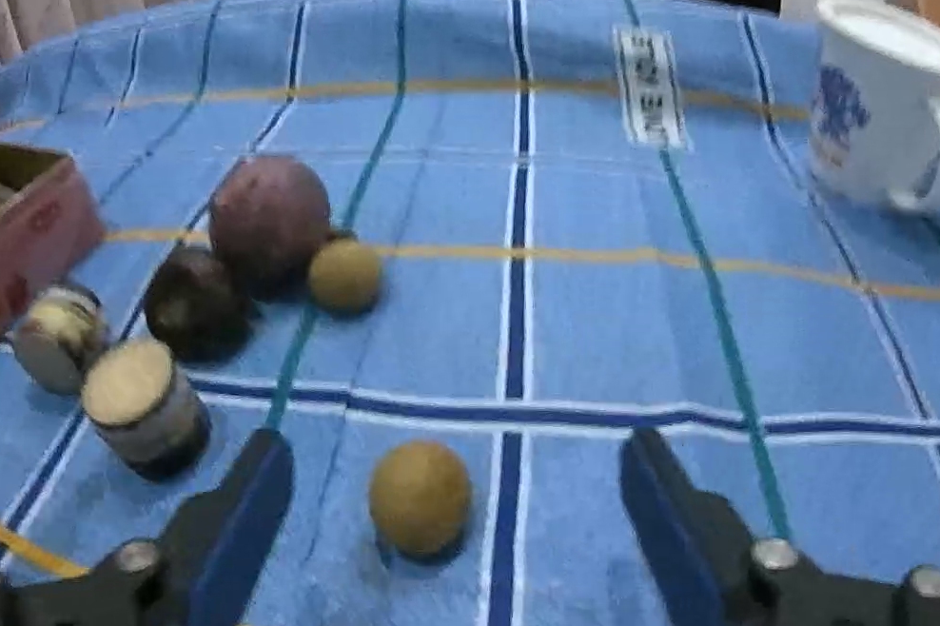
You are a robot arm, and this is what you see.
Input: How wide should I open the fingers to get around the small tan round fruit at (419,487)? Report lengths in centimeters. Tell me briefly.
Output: Around 2.5 cm across.
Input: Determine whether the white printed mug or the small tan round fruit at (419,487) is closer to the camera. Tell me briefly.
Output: Pretty sure it's the small tan round fruit.
